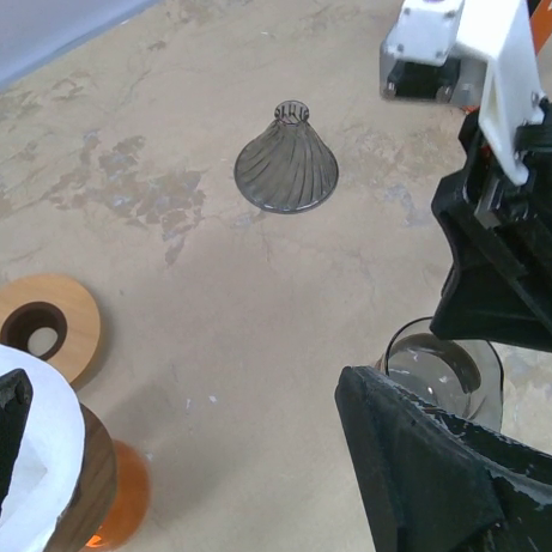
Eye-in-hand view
What is the Euclidean distance from the gripper fingertips to the cone (millimeters)? A rough figure will do. Number only.
Answer: 413
